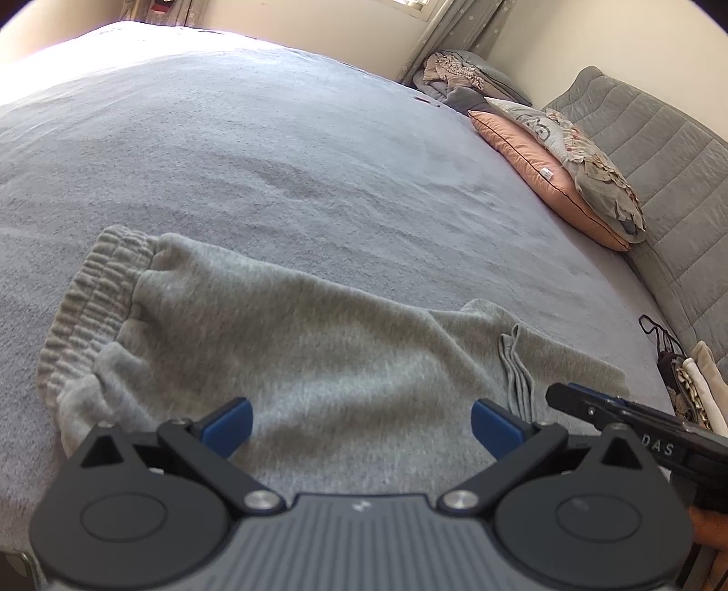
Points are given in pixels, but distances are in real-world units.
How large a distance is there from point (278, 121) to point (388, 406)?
44.9cm

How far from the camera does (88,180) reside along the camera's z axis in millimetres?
223

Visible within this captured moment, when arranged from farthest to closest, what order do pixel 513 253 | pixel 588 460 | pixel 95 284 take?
pixel 513 253 > pixel 95 284 > pixel 588 460

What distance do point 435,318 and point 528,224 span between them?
0.444m

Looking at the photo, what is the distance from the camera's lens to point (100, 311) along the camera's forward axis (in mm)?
128

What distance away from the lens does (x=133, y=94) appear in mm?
360

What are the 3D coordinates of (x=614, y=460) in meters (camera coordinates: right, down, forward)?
(0.076, 0.043, 0.075)

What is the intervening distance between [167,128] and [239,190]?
6.78 inches

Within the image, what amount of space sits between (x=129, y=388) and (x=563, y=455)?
16.6 cm

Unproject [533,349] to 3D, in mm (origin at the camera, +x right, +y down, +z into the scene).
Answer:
(160, 28, 289)

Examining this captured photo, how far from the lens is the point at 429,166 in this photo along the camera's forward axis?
0.558 m

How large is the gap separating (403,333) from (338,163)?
0.275 meters

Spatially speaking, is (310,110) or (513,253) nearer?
(513,253)

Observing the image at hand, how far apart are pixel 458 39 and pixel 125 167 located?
8.151 ft

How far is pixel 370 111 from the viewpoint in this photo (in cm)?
66.5

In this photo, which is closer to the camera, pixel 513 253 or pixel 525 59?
pixel 513 253

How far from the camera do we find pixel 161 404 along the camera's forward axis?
0.450 feet

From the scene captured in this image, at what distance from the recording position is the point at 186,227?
0.238 meters

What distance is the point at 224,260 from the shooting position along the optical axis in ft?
0.590

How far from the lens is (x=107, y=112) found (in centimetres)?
30.3

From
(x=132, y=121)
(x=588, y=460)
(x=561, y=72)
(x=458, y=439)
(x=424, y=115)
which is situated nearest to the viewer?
(x=588, y=460)

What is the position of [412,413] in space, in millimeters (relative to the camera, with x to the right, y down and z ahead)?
(31, 57, 203)

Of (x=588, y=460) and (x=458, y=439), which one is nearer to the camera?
(x=588, y=460)
